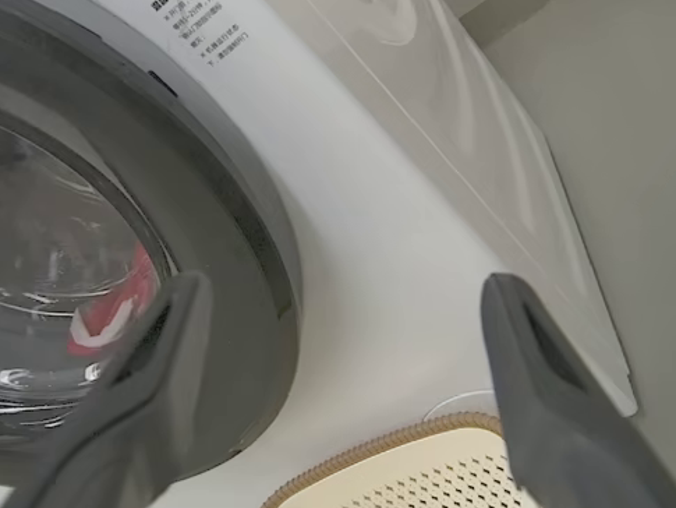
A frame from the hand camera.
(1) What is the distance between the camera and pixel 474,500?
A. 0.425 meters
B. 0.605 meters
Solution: B.
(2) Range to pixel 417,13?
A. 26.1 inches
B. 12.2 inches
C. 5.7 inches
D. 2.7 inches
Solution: A.
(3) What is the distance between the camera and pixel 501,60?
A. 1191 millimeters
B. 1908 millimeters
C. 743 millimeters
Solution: A.
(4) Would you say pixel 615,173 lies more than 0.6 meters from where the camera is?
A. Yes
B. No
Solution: A.
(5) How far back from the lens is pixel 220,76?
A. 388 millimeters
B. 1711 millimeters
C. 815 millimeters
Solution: A.
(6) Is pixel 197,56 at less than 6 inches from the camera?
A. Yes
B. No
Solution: B.
